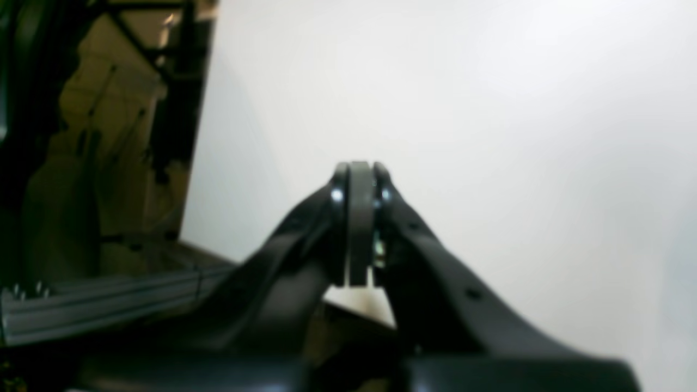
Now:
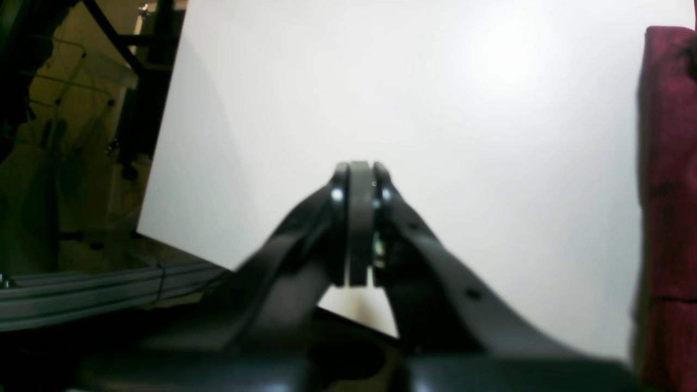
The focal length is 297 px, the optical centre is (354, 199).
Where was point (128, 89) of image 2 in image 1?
[159, 99]
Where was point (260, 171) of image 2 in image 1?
[298, 174]
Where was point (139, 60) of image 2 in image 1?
[167, 70]
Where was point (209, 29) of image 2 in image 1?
[241, 33]
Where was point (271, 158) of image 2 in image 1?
[310, 160]
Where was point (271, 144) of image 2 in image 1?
[309, 146]
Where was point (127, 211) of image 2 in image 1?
[161, 214]
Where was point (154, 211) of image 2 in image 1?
[196, 214]
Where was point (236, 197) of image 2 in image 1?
[275, 200]
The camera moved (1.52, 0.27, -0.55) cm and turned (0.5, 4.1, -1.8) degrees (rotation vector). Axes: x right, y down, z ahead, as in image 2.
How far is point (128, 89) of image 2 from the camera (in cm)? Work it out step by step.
Match in image 1: (159, 99)
Lens distortion: small
Without the rotation = (159, 99) rotated by (-0.5, -4.1, 1.8) degrees = (131, 90)
Disparity in x = 131 − 128 = 3 px, too small to triangulate
Depth by eye ≈ 94.2 cm
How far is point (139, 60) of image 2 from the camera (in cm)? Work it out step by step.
Match in image 1: (167, 70)
Lens distortion: small
Without the rotation = (167, 70) rotated by (-0.5, -4.1, 1.8) degrees = (141, 60)
Disparity in x = 141 − 139 = 2 px, too small to triangulate
Depth by eye ≈ 91.7 cm
